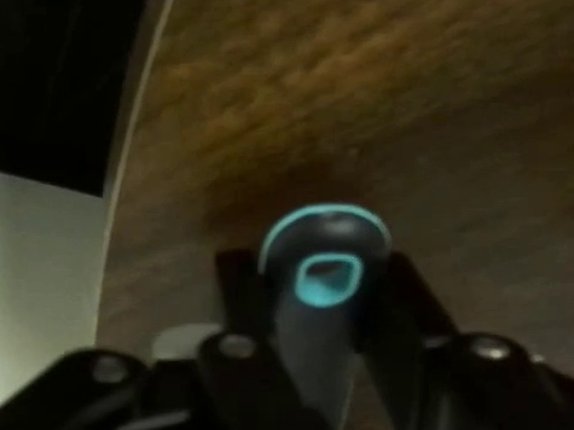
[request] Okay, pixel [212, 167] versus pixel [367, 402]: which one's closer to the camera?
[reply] pixel [212, 167]
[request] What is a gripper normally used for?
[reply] It is used to grasp and hold objects so they can be moved.
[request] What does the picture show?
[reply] A blurry close-up of a black gripper holding a dark grey object with turquoise trim and a loop-shaped hole, over a brown wooden surface.
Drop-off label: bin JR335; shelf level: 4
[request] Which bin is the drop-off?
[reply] Bin JR335
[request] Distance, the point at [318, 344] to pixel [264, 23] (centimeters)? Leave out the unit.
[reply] 6.2
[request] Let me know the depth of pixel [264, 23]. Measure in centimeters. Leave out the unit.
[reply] 15.4
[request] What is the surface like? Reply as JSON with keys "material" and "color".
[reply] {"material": "wood", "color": "brown"}
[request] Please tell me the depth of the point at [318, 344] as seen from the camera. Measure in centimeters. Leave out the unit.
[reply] 17.3
